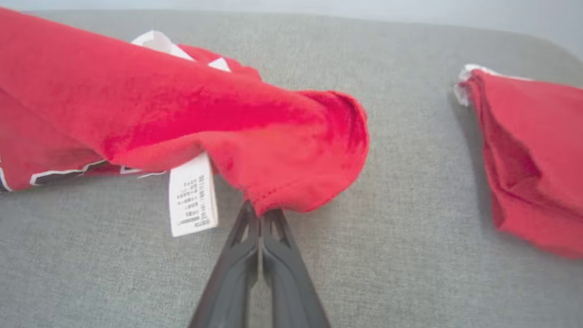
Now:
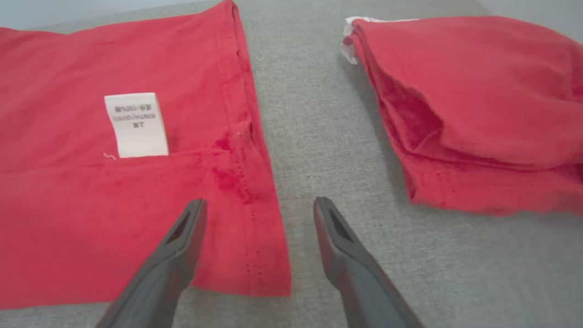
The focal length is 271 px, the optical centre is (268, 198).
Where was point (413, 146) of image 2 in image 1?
[508, 185]
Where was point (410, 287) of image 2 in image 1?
[480, 292]
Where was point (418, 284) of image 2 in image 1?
[486, 291]
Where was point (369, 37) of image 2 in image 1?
[488, 89]
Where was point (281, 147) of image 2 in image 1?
[392, 160]
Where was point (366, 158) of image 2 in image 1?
[462, 186]
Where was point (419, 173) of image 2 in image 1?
[509, 208]
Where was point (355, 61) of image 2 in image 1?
[466, 103]
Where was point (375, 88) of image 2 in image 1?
[483, 131]
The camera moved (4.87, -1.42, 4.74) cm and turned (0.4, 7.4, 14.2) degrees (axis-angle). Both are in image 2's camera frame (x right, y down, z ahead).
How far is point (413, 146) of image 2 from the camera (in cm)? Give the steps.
Match in image 1: (508, 185)
Lens distortion: too large to triangulate
Estimated depth ~ 13.3 cm
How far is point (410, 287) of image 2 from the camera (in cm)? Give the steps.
Match in image 1: (480, 292)
Lens distortion: small
Corrected for the turn = (480, 292) rotated by (-0.4, -7.4, -14.2) degrees = (444, 240)
Parallax in y = 240 - 287 = -47 px
Pixels from centre = 240 - 198 = 42 px
Depth = (focal length * move down - pixels from centre * move ahead) / parallax = (271 * (-1.42) - 42 * 4.74) / (-47) = (-384.82 - 199.08) / (-47) = -583.9 / (-47) = 12.4 cm
